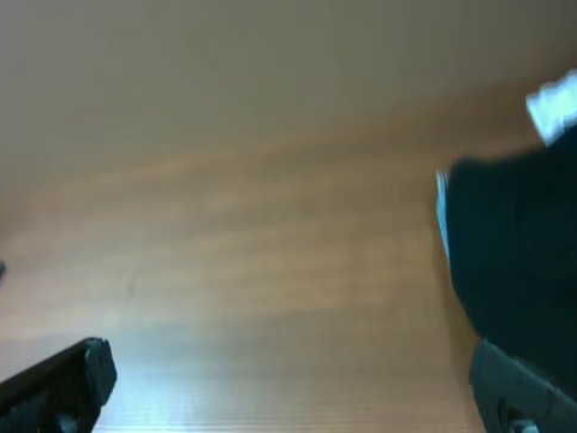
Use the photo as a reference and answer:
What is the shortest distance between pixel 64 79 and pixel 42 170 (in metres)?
0.257

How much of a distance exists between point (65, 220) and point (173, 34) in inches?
16.61

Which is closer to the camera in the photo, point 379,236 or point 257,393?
point 257,393

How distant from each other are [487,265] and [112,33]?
2.035ft

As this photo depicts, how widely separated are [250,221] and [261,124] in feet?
0.714

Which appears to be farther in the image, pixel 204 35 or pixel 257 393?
pixel 204 35

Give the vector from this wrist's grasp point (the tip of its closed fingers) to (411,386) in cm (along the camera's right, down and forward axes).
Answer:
(12.1, 13.3, 28.6)

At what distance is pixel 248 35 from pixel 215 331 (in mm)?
438

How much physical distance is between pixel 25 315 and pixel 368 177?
0.578 m

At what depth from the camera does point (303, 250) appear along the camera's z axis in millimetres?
537

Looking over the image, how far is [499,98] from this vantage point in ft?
2.075

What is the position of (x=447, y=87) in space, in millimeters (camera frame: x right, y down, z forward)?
(272, -220, 658)

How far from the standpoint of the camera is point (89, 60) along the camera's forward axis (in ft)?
2.098

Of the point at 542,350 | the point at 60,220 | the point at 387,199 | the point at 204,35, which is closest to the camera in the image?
the point at 542,350

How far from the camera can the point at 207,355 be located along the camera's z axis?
1.544 ft

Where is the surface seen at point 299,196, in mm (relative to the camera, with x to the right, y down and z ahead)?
(18, -31, 613)

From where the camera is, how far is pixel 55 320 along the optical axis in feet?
1.916

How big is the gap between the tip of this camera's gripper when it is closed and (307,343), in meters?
0.367

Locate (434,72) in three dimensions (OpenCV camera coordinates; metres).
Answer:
(0.242, -0.238, 0.640)

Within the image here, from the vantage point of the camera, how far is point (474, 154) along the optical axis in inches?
22.22

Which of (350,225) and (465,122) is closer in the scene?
(350,225)

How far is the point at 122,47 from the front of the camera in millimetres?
619

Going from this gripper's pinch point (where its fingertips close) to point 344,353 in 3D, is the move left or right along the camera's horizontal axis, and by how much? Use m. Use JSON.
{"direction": "right", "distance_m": 0.060}

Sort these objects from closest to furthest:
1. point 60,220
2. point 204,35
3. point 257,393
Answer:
point 257,393
point 204,35
point 60,220

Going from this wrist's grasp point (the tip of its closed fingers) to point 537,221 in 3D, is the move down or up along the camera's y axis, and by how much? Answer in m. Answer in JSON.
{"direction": "up", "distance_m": 0.029}

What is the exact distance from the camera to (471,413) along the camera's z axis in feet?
1.151

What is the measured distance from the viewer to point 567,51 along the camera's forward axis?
0.605 meters
